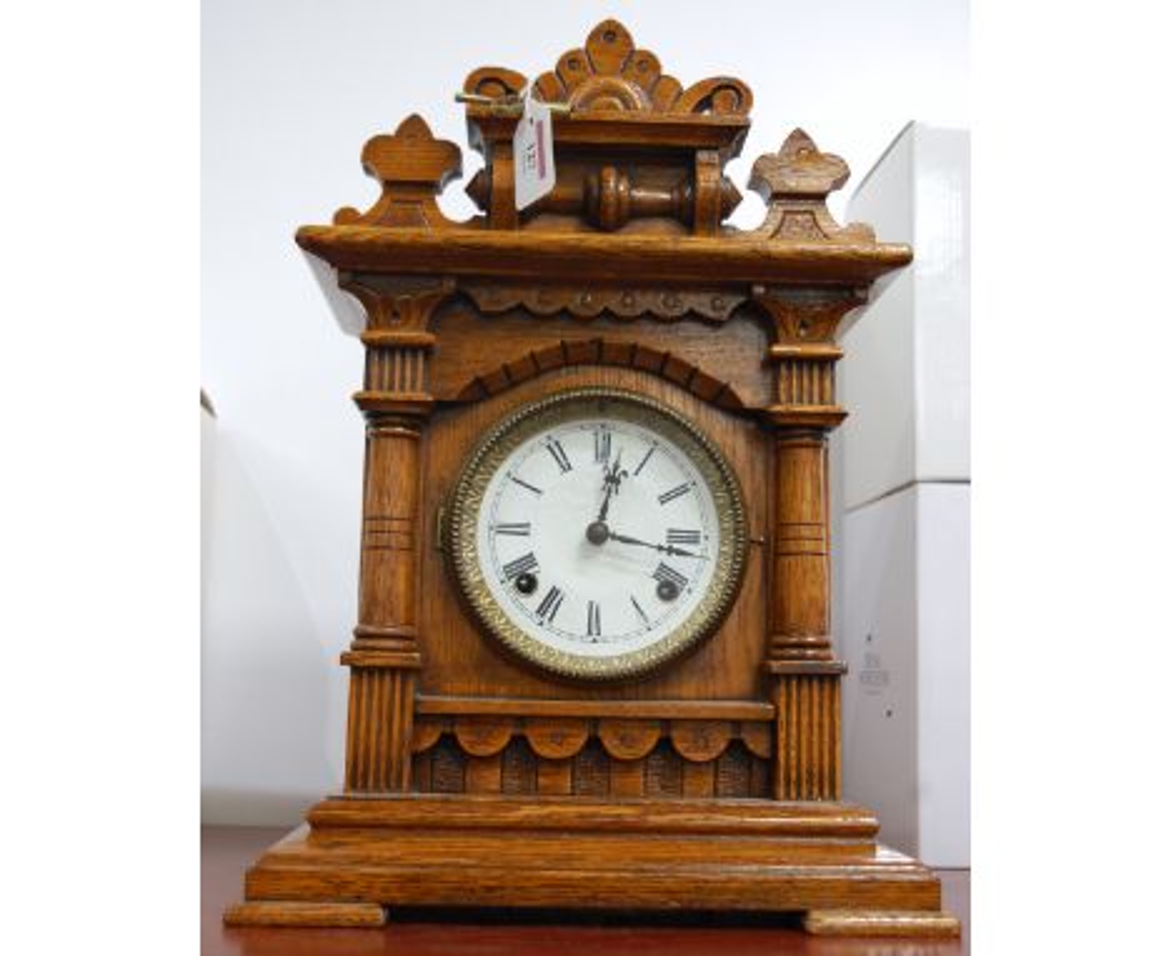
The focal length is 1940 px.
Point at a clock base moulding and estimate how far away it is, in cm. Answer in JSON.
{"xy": [591, 862], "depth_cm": 99.8}
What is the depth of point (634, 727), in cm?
104.9
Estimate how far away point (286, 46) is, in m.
1.398
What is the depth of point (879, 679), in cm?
128.8
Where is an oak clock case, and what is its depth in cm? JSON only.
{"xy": [594, 524], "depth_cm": 106.2}
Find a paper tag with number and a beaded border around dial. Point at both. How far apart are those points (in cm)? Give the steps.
Paper tag with number: at (534, 153), depth ≈ 104.8 cm
Beaded border around dial: at (536, 426), depth ≈ 107.3 cm
Offset across the image ≈ 14.6 cm
Depth offset = 107.3 - 104.8 = 2.5 cm
Total distance = √(offset across the image² + depth offset²) = √(14.6² + 2.5²) = 14.8 cm
